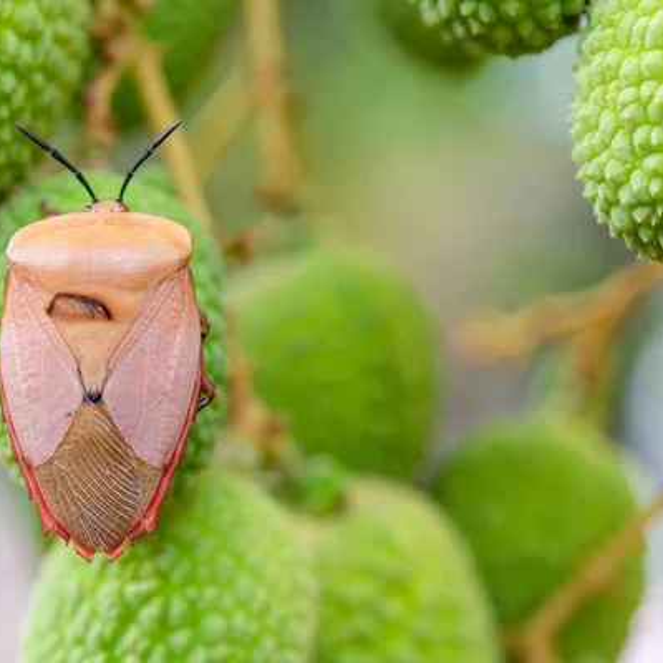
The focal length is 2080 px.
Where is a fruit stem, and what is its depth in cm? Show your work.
Pixel: (164, 120)
Edges: (126, 12), (216, 239)
Size in the image = sqrt((216 - 126)^2 + (239 - 12)^2) = 244 px
Real size: about 2.1 cm
Distance = focal length * real size / size in the image = 2080 * 2.1 / 244 = 17.9 cm
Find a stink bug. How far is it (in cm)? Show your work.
Pixel: (100, 363)
Edges: (90, 559), (153, 141)
Size in the image = sqrt((153 - 90)^2 + (559 - 141)^2) = 423 px
Real size: about 3.1 cm
Distance = focal length * real size / size in the image = 2080 * 3.1 / 423 = 15.2 cm
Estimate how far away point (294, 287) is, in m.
0.219
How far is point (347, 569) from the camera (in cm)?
18.3
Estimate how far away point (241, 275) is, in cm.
23.3
